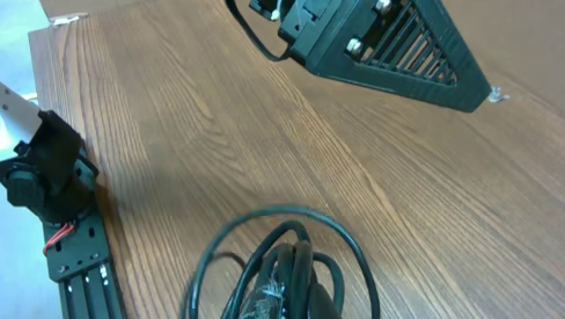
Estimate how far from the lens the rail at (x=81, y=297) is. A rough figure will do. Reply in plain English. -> Close to 443 mm.
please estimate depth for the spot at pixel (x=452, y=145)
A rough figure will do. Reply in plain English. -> Its depth is about 594 mm.
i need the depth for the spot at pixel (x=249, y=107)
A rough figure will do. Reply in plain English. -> Roughly 681 mm.
